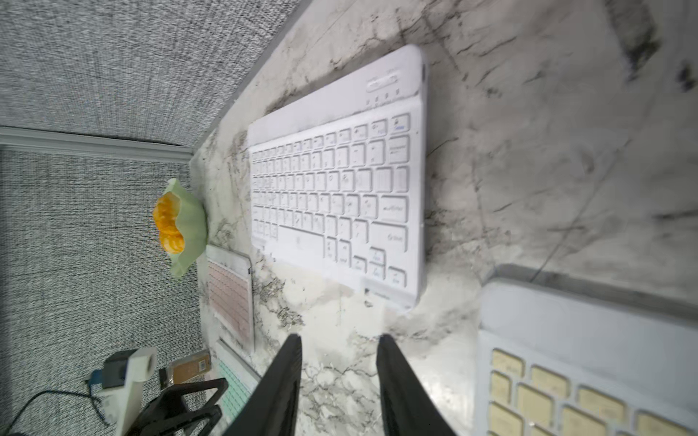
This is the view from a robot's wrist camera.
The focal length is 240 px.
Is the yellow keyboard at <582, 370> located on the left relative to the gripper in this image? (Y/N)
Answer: N
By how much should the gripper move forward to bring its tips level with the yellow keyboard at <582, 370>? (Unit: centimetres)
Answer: 0.8 centimetres
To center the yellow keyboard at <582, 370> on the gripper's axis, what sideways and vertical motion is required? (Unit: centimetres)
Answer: right: 11.0 centimetres, down: 2.2 centimetres
